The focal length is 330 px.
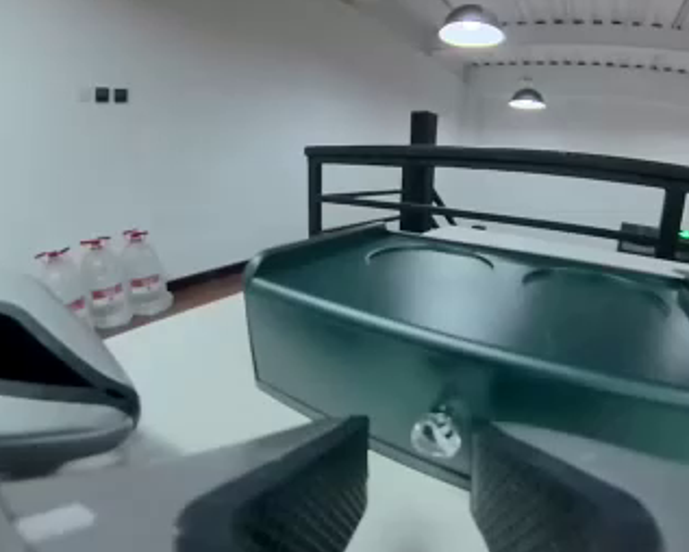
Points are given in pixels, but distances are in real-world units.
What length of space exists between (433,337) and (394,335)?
0.056ft

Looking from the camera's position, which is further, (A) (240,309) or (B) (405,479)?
(A) (240,309)

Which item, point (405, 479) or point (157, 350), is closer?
point (405, 479)

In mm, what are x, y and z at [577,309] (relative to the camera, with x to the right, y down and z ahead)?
(115, 18, 137)

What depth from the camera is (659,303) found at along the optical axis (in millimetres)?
135

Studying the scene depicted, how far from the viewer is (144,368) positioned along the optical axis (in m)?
0.249

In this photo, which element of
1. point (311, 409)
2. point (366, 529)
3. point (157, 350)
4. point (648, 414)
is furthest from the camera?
point (157, 350)

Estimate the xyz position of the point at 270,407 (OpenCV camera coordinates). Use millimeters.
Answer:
(-48, 82, 203)

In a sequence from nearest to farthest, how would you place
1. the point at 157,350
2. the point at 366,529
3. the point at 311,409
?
the point at 366,529 < the point at 311,409 < the point at 157,350

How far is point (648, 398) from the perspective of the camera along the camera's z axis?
73 millimetres

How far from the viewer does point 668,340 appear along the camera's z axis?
100mm

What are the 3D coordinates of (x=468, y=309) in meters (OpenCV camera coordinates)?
(0.056, 0.016, 0.142)

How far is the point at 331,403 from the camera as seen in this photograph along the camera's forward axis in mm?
169

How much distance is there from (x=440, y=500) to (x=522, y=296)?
10.9cm

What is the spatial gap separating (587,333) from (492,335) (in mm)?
45

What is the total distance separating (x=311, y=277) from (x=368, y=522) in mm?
129

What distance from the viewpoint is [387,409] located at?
0.471 ft

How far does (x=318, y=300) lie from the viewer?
16.1cm

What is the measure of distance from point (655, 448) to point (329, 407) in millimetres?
149

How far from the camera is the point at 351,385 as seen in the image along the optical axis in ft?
0.510

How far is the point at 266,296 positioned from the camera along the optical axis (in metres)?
0.183

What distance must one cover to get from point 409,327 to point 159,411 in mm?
178

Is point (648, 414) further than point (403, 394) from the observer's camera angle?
No
